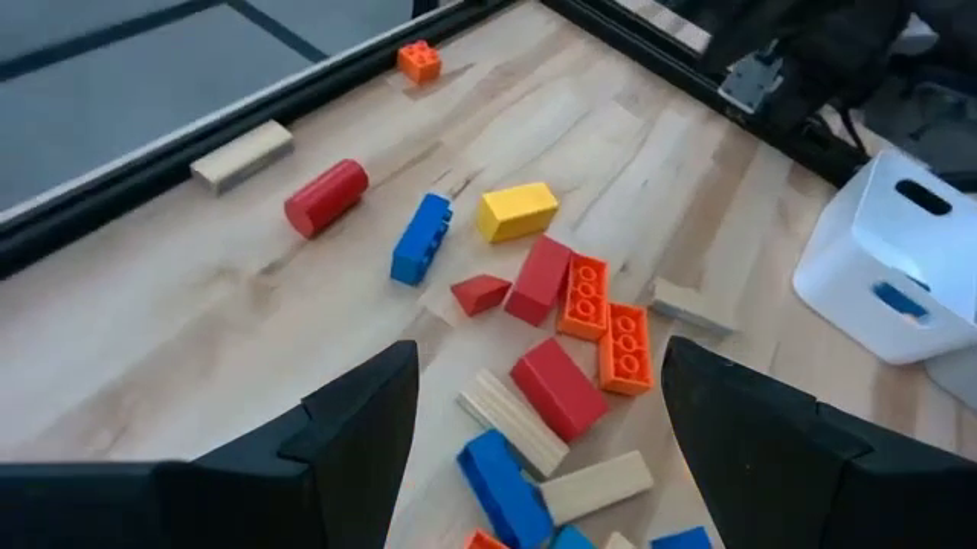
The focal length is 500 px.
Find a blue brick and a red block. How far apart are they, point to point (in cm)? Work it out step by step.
Blue brick: pixel (521, 519), depth ≈ 26.6 cm
Red block: pixel (565, 397), depth ≈ 31.5 cm
Gap in the image plane ≈ 6.3 cm
Depth gap = 31.5 − 26.6 = 4.9 cm
Distance = √(gap in the image plane² + depth gap²) = √(6.3² + 4.9²) = 8.0 cm
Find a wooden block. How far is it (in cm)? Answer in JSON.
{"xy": [582, 493], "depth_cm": 29.9}
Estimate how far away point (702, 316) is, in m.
0.41
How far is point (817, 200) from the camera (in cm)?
57.3
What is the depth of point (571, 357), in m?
0.37
